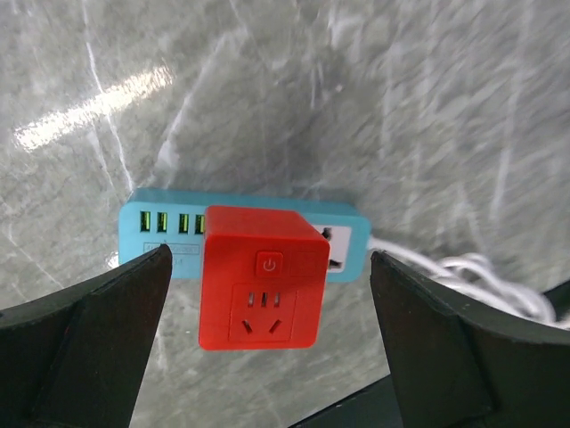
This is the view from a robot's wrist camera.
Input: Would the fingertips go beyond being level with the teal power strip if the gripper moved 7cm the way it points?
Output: yes
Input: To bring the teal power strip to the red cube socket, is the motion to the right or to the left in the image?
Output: right
